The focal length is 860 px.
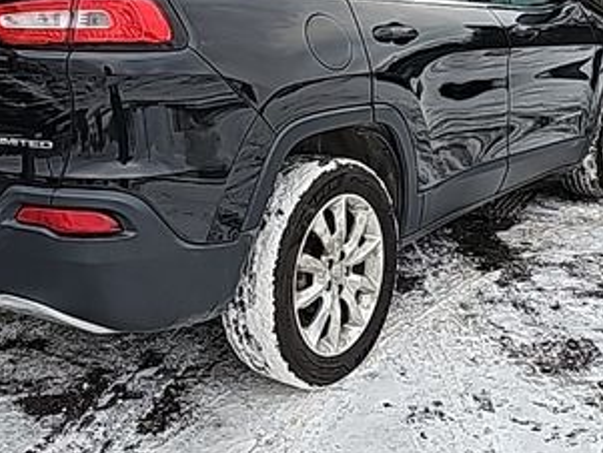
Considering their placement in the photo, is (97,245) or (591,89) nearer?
(97,245)

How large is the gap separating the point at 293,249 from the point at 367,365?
0.60 meters

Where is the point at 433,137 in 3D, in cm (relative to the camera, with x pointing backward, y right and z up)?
(-320, 49, 33)

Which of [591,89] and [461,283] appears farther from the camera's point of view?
[591,89]

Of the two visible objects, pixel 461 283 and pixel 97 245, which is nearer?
pixel 97 245

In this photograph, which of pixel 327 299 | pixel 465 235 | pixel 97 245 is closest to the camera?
pixel 97 245

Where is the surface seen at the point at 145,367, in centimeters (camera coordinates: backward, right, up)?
(-301, -54, -48)

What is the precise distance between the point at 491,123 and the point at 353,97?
3.31 ft

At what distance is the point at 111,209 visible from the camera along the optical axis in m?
2.22

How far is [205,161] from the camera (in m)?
2.34

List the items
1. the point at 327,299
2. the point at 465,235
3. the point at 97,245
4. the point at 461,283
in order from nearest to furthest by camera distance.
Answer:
1. the point at 97,245
2. the point at 327,299
3. the point at 461,283
4. the point at 465,235

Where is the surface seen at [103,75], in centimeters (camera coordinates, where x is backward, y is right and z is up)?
(-218, -51, 39)

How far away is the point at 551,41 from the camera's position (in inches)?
158

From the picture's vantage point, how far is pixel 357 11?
9.24 feet

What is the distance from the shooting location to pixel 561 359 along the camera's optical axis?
3031 millimetres

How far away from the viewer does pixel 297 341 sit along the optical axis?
2712 mm

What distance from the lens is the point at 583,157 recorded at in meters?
4.58

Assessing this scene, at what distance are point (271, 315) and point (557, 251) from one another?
6.58 ft

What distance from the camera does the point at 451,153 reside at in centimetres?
333

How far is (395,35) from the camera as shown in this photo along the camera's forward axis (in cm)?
296

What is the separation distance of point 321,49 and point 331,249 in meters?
0.66

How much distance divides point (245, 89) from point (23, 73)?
23.7 inches

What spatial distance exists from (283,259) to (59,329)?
1136 mm
